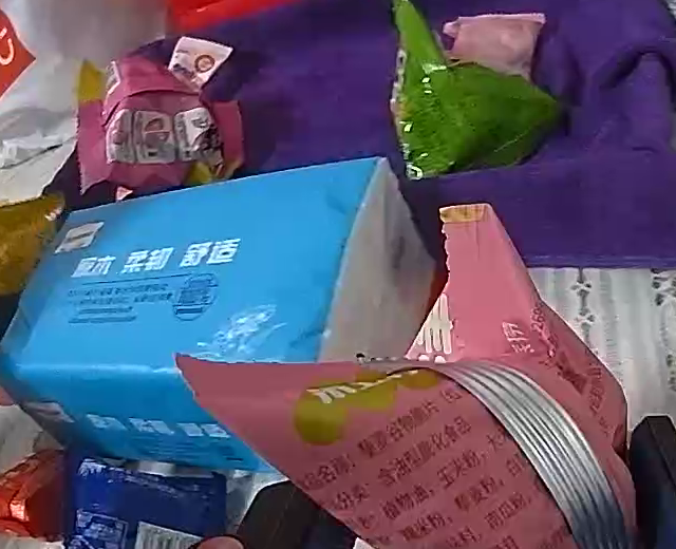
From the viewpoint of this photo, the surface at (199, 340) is 7.2 inches away.
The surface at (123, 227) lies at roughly 9.5 inches from the camera.
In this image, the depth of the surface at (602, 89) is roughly 9.7 inches.
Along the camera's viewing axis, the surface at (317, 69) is 15.2 inches out.
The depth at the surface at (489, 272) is 4.0 inches.
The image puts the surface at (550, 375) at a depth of 3.5 inches.
